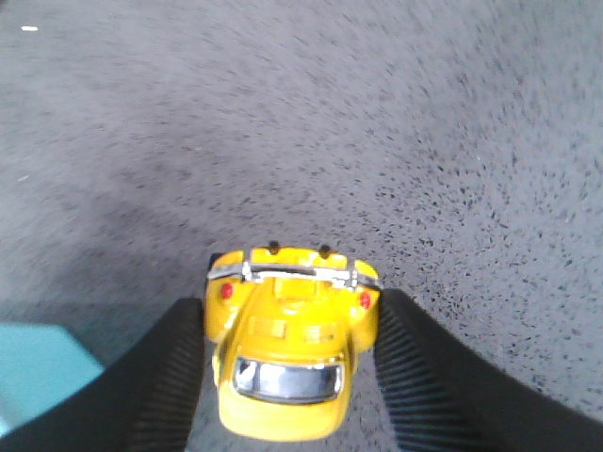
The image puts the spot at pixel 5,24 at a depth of 14 inches.
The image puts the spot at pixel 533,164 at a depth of 10 inches.
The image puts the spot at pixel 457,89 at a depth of 11 inches.
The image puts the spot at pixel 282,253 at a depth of 4 inches.
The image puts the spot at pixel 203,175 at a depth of 12 inches.
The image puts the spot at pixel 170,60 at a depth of 13 inches.
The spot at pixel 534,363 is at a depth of 9 inches.
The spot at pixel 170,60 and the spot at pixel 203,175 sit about 3 inches from each other.
